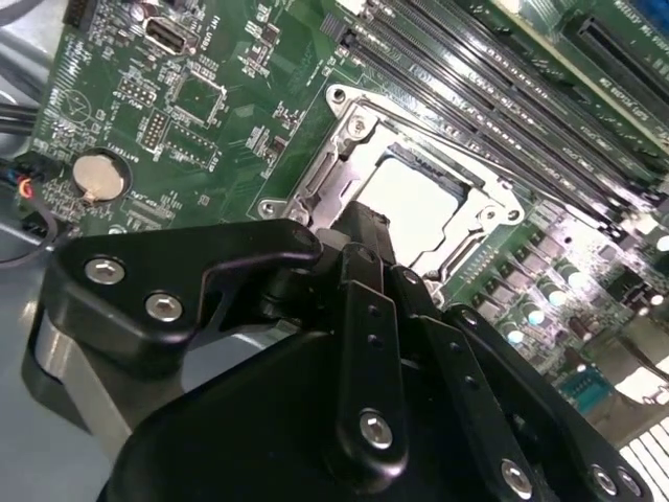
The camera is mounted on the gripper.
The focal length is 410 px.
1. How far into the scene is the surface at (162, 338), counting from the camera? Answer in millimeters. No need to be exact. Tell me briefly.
Maybe 65 mm.
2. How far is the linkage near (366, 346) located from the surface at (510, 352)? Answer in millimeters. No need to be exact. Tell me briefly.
Close to 51 mm.
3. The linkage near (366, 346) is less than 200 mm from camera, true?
yes
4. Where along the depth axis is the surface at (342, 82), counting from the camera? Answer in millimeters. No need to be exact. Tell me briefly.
Approximately 160 mm.
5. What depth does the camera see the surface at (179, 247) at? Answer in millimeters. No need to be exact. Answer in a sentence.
It's roughly 85 mm from the lens.
